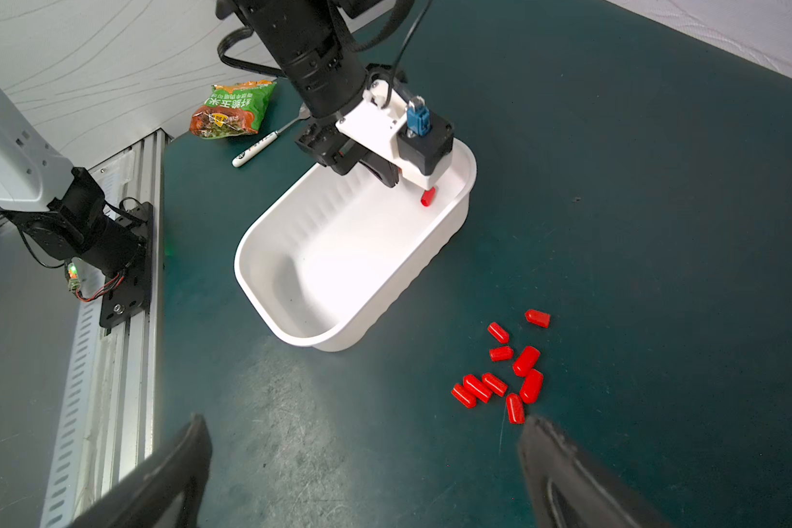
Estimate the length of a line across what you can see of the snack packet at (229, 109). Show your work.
Real span: about 12.3 cm
Edge pixels: (193, 114), (266, 106)
Span in pixels = sqrt((266 - 193)^2 + (114 - 106)^2) = 73 px
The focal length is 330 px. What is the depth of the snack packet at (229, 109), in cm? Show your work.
Distance = focal length * real span / span in pixels = 330 * 12.3 / 73 = 55.6 cm
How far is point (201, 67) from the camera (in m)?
0.634
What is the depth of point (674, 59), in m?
0.401
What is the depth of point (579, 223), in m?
0.330
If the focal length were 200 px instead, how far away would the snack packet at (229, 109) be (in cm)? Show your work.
Distance = focal length * real span / span in pixels = 200 * 12.3 / 73 = 33.7 cm
